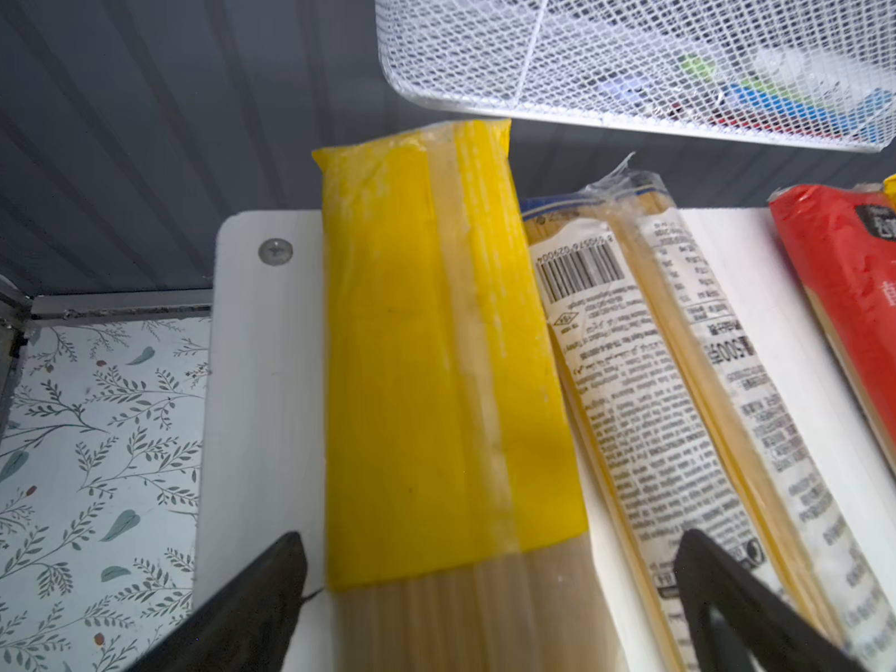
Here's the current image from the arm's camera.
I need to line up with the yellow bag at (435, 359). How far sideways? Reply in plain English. 0.6 inches left to line up with the yellow bag at (435, 359).
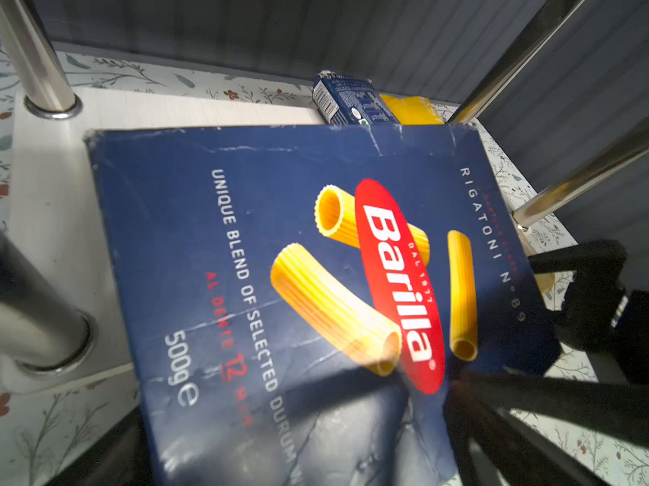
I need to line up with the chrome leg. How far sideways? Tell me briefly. 6.4 inches left to line up with the chrome leg.
